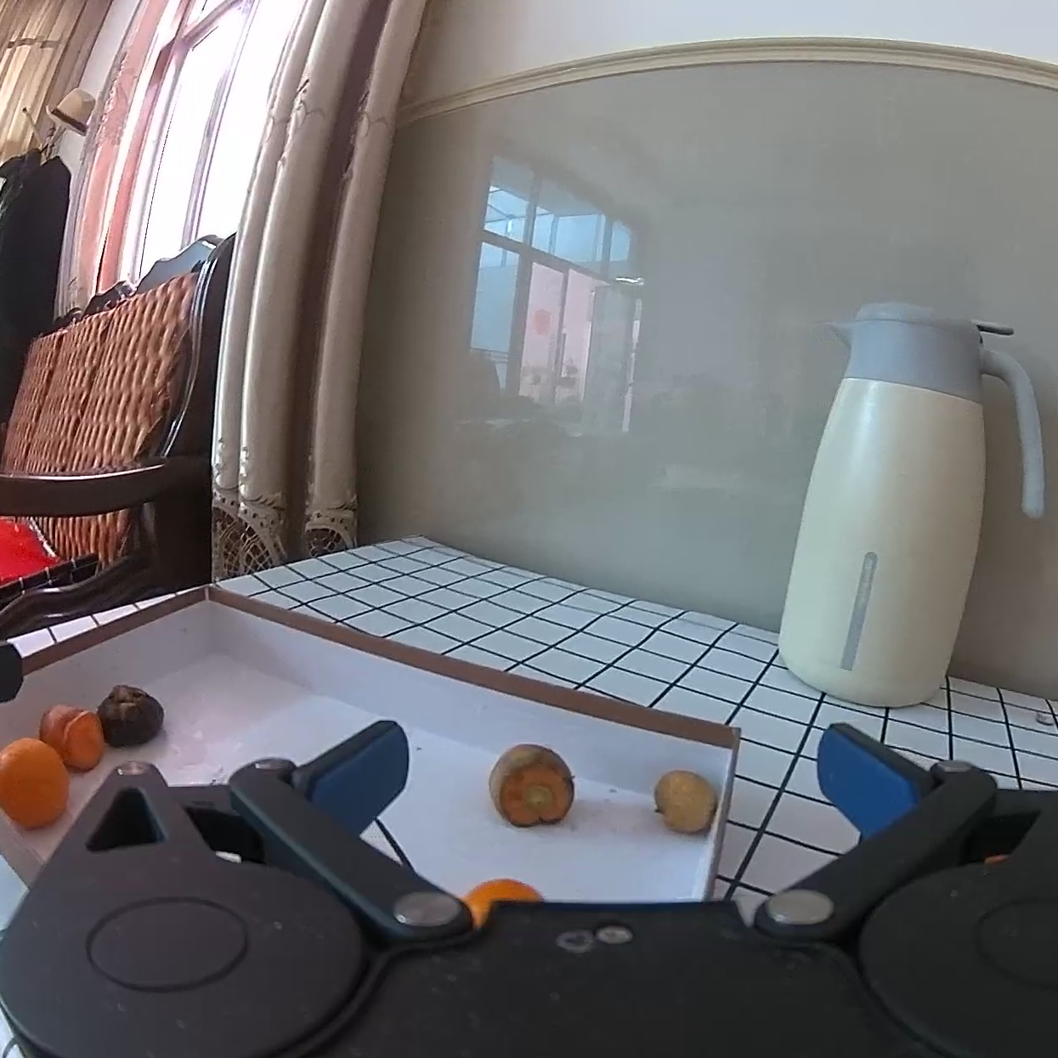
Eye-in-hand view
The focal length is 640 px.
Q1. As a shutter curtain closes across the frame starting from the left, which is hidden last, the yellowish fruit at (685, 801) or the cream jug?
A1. The cream jug.

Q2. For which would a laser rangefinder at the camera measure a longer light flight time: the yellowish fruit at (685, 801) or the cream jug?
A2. The cream jug.

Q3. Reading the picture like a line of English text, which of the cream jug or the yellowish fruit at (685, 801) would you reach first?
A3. The yellowish fruit.

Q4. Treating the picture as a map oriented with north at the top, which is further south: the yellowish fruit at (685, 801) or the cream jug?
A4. The yellowish fruit.

